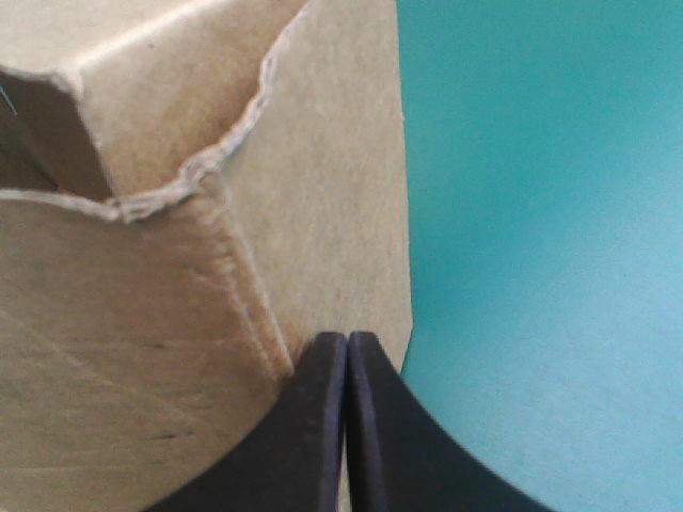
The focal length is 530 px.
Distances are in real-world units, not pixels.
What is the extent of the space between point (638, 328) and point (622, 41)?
17.6cm

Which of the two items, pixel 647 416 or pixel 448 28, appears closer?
pixel 647 416

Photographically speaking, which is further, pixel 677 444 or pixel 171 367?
pixel 677 444

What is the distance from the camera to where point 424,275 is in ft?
0.889

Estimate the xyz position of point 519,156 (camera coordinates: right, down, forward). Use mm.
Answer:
(98, -41, 292)

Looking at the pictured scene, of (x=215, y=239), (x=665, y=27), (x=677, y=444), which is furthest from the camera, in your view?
(x=665, y=27)

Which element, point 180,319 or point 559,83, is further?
point 559,83

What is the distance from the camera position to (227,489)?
0.063m

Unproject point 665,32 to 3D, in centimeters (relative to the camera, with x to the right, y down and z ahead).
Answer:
(18.8, -11.5, 30.7)

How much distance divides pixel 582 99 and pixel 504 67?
0.051 m

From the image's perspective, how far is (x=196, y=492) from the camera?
0.062m

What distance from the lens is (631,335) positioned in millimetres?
232

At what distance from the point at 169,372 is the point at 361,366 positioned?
1.41 inches

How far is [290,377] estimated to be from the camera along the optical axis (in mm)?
100

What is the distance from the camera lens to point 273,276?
0.092 meters

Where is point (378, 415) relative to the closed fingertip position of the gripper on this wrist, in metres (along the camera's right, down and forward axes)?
(0.005, -0.003, -0.039)

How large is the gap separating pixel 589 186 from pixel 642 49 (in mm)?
99

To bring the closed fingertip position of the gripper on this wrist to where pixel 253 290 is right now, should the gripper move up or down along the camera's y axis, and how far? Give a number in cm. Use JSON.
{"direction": "up", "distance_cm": 2.2}

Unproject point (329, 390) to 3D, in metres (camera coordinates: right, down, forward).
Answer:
(-0.002, 0.028, 0.091)

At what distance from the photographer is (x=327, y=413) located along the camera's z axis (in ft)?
0.275

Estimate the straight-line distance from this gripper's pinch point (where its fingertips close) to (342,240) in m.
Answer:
0.031

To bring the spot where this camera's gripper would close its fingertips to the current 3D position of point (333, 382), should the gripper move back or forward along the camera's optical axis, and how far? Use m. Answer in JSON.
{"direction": "back", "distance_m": 0.028}

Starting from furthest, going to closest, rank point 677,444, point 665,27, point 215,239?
1. point 665,27
2. point 677,444
3. point 215,239

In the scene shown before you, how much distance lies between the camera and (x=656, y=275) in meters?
0.241

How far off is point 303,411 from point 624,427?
0.185 m

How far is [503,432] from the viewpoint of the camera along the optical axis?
226 mm

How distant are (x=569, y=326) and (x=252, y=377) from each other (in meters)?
0.188
